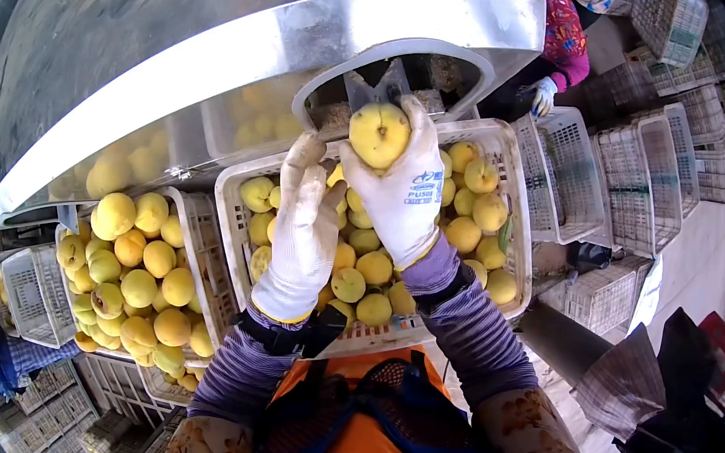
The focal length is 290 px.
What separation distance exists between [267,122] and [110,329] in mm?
493

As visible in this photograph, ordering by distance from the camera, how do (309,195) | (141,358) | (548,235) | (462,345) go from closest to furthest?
(309,195), (462,345), (141,358), (548,235)

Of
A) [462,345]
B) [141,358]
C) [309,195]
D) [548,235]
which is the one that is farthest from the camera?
[548,235]

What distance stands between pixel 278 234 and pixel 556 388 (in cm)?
260.4

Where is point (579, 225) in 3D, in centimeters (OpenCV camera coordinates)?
(99.9, 0.1, 105.2)

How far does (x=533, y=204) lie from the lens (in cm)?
102.5

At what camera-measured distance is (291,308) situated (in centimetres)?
26.4

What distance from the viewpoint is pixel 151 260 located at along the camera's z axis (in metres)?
0.416

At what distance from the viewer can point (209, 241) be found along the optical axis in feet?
1.745

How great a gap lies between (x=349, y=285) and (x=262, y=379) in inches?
9.99

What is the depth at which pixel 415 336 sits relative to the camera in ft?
1.598

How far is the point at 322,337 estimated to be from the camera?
0.993 ft

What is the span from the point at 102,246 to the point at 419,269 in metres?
0.559

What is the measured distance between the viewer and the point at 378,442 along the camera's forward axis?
0.174 meters

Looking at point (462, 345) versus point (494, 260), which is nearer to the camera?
point (462, 345)

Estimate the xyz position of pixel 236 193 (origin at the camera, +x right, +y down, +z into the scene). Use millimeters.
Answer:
(-227, -60, 486)

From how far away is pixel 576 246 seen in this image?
1.422 m

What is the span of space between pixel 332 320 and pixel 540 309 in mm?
1533

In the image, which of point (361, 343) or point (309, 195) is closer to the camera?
point (309, 195)

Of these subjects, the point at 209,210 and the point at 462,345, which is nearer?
the point at 462,345

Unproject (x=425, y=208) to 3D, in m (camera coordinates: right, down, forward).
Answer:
(0.059, -0.017, 0.268)

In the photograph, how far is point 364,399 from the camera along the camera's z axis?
25.1 cm

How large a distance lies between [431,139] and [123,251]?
1.710 ft
